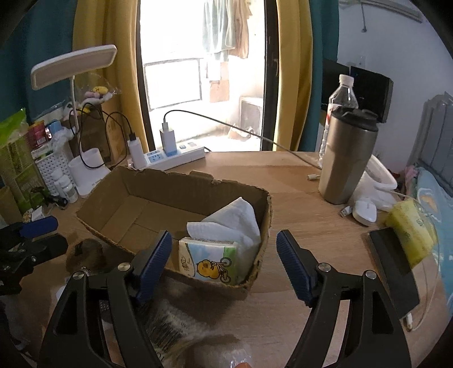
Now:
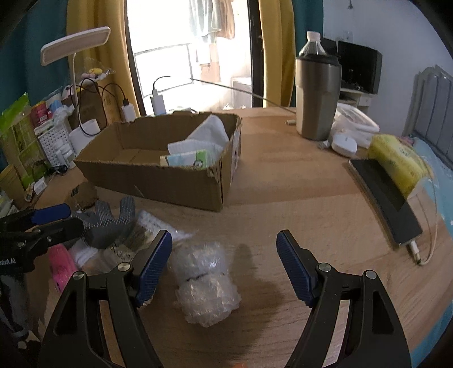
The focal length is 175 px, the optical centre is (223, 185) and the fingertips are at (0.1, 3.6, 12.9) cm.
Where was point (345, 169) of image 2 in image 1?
[363, 242]
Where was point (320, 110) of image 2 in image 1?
[348, 177]
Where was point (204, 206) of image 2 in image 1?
[228, 297]
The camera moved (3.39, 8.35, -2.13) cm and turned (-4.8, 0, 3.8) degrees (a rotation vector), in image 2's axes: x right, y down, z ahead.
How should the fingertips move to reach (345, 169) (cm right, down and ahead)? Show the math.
Match in image 1: (363, 242)
Lens distortion: too large to triangulate
Depth by eye ≈ 22.7 cm
Right of the camera ≈ 19.2 cm
Down from the camera ≈ -2.5 cm
Offset = (right, down, depth) - fingertips = (19.2, -2.5, 22.7) - (0.1, 3.6, 12.9) = (19.1, -6.1, 9.8) cm
Between the fingers? no
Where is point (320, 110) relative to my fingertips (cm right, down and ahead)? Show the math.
Match in image 1: (348, 177)
Lens distortion: too large to triangulate
Depth by eye ≈ 25.0 cm
Right of the camera ≈ 16.8 cm
Down from the camera ≈ -13.0 cm
Offset = (right, down, depth) - fingertips = (16.8, -13.0, 25.0) - (0.1, 3.6, 12.9) = (16.7, -16.6, 12.1) cm
Between the fingers? no
